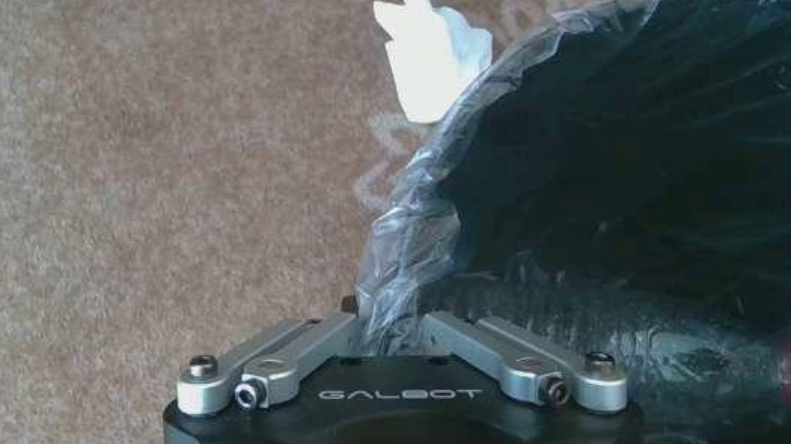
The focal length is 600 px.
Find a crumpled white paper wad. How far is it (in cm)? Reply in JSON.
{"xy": [431, 53], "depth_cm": 48.4}
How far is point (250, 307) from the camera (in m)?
0.454
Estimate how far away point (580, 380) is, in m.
0.134
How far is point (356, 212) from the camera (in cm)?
48.4
